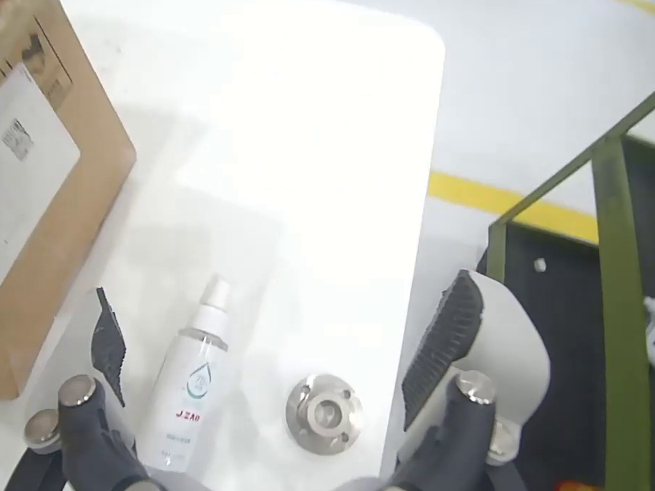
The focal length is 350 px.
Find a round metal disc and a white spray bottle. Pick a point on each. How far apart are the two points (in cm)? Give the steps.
Round metal disc: pixel (323, 406), depth ~ 24.4 cm
White spray bottle: pixel (190, 377), depth ~ 22.6 cm
Offset in the image plane ~ 9.3 cm
Depth offset = 24.4 - 22.6 = 1.8 cm
Straight-line distance = sqrt(offset in the image plane**2 + depth offset**2) = sqrt(9.3**2 + 1.8**2) = 9.5 cm
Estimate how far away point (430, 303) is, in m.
0.936
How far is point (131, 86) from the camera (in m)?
0.356
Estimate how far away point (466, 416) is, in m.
0.071
